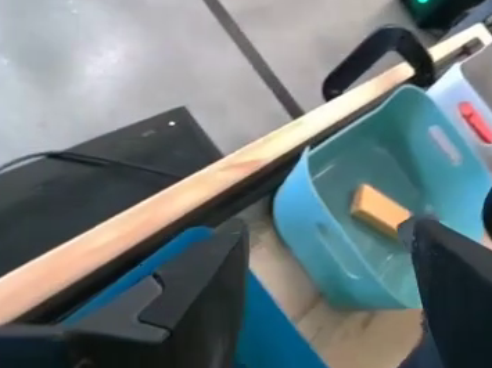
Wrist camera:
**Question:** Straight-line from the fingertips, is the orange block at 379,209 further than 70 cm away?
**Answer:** no

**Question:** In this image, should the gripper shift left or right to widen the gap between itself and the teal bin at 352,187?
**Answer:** left

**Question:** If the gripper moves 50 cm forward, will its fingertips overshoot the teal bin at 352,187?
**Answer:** yes

